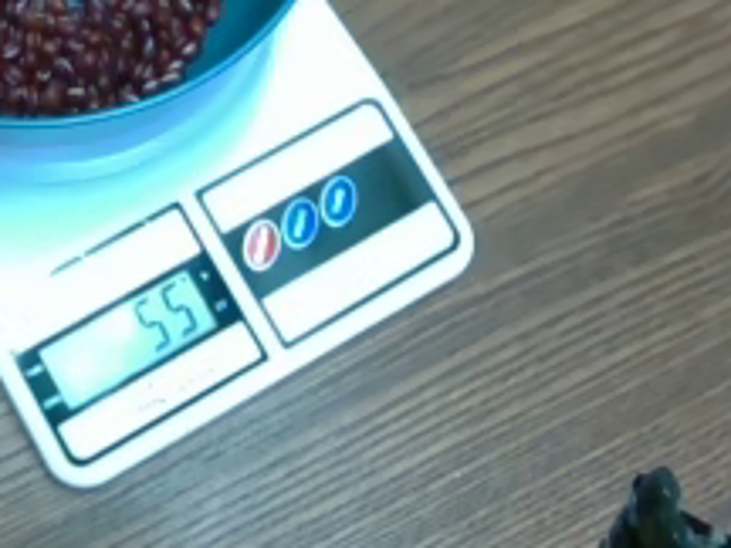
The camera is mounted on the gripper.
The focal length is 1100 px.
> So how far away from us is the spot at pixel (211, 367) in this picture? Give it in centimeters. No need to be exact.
roughly 34 cm
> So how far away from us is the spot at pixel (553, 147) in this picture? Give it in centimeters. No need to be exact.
roughly 40 cm
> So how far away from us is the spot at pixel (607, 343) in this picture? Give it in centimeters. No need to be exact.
roughly 39 cm
